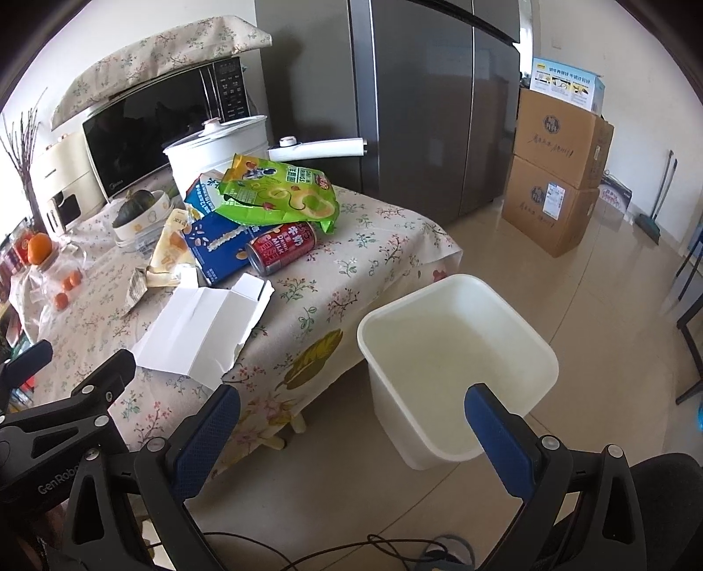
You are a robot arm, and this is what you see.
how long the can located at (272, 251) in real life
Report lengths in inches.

3.7in.

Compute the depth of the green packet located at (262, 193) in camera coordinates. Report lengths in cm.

33.1cm.

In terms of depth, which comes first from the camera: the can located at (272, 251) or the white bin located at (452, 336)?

The can.

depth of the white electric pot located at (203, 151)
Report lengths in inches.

14.7in.

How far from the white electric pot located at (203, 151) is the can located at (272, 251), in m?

0.277m.

